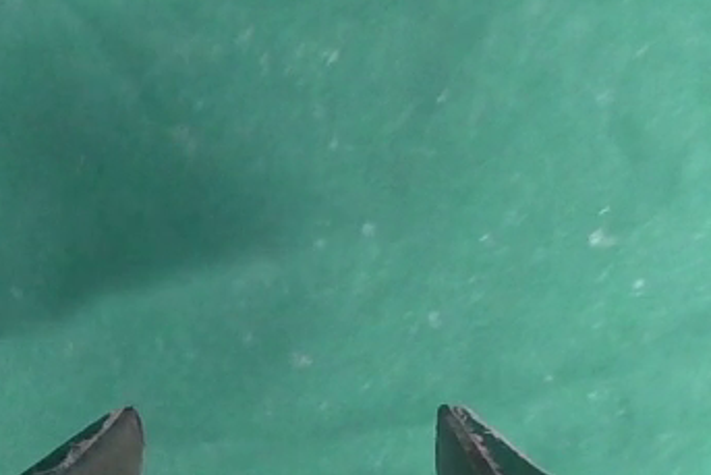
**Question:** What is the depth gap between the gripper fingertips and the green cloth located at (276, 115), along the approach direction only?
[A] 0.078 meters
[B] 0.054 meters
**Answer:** [B] 0.054 meters

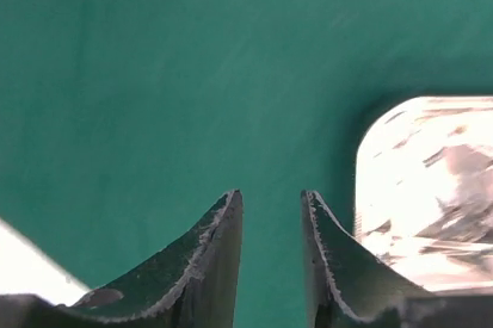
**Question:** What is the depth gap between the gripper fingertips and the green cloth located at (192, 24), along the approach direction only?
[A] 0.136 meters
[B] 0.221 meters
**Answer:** [A] 0.136 meters

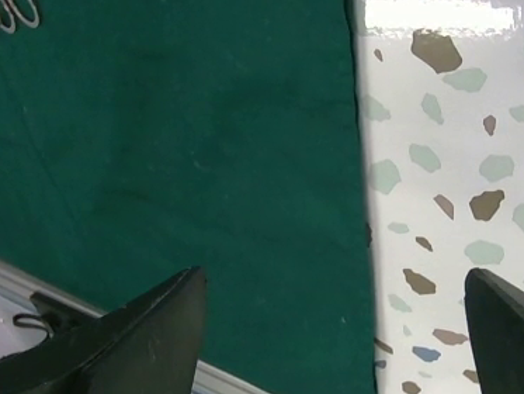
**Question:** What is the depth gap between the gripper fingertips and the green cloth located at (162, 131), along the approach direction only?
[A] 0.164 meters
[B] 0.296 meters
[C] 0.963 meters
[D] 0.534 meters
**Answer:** [A] 0.164 meters

